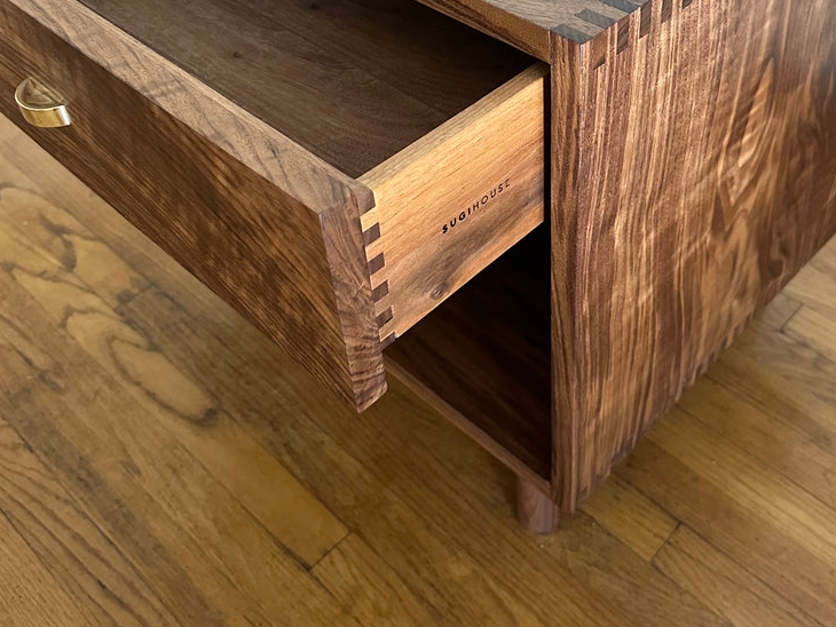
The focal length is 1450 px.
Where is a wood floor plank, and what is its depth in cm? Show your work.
Location: (630, 516)
Endpoints: (594, 492), (664, 541)
Apparent size = sqrt((664 - 594)**2 + (541 - 492)**2) = 85 px
Real size ~ 5.7 cm
Distance from the camera = focal length * real size / apparent size = 1450 * 5.7 / 85 = 97.2 cm
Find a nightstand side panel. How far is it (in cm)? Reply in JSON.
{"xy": [727, 140], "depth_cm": 82.4}
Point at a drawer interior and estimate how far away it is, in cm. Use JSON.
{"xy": [271, 26], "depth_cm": 90.9}
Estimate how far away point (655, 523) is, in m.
0.96
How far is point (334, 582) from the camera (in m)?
0.93
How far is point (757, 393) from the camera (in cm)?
104.5
